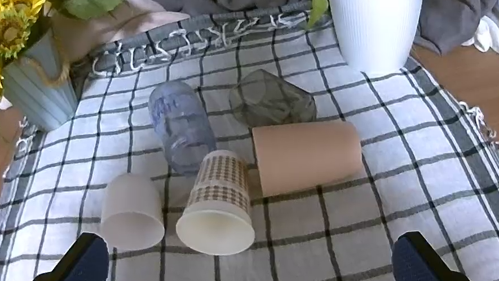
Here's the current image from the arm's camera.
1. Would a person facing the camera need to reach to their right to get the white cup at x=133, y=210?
yes
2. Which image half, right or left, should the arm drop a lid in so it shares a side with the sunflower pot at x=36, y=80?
left
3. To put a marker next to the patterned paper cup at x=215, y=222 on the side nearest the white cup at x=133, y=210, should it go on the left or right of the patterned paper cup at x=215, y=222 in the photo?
left
